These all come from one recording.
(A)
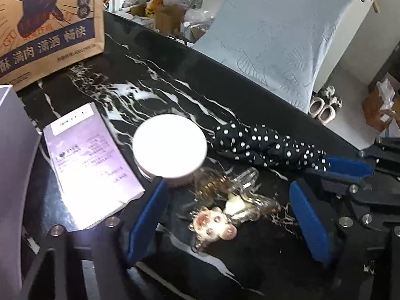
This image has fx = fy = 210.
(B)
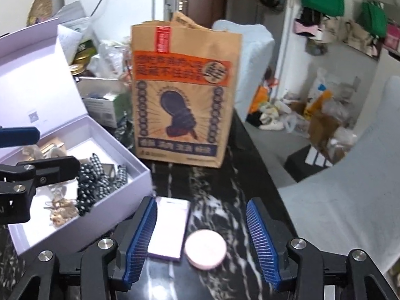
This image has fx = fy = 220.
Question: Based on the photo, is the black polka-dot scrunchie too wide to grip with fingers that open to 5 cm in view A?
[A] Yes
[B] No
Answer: B

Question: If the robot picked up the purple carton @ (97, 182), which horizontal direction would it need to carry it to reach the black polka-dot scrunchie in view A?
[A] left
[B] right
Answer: B

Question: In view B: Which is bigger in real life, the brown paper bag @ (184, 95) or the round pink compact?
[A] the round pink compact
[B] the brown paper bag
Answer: B

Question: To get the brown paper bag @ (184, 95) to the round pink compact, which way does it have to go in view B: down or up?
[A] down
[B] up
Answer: A

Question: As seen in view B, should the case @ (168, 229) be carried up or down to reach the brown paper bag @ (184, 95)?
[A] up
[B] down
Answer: A

